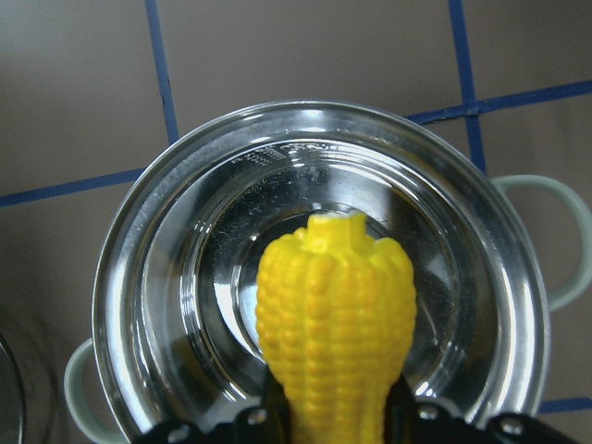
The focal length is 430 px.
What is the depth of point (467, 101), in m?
0.335
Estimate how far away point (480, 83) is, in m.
0.334
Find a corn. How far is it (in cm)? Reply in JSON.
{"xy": [336, 290], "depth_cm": 11.5}
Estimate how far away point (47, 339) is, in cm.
39.9
